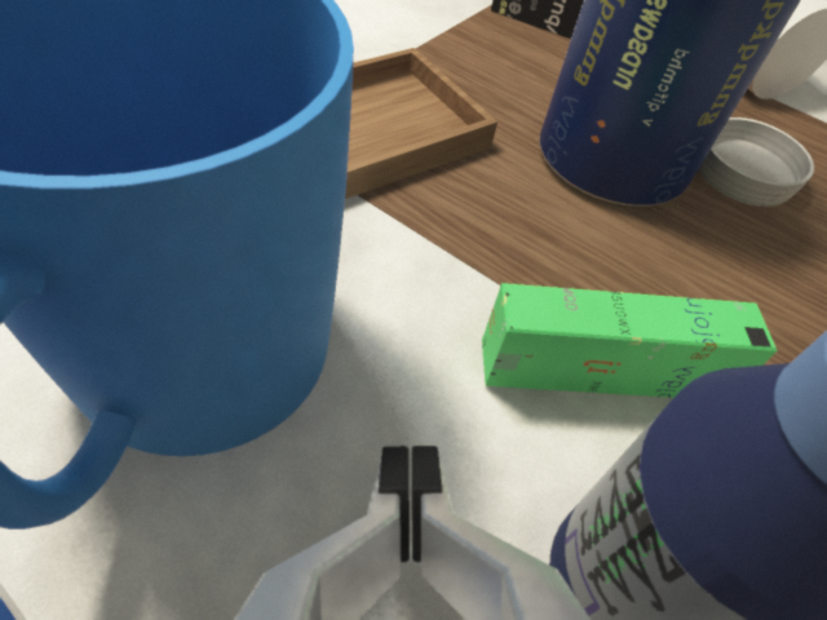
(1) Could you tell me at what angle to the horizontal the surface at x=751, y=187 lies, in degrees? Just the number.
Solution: 86
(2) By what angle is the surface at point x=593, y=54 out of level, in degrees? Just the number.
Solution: 90
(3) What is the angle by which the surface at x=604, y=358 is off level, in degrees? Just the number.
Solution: 90
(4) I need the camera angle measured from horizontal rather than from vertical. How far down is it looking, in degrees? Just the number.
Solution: 52
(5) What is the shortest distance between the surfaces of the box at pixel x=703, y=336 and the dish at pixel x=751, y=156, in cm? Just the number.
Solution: 10.0
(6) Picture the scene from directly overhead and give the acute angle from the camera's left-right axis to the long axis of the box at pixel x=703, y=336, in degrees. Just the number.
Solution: 0
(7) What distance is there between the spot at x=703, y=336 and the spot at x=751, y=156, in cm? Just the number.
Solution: 16.4
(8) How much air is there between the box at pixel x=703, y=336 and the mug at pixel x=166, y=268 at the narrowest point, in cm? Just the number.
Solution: 5.2
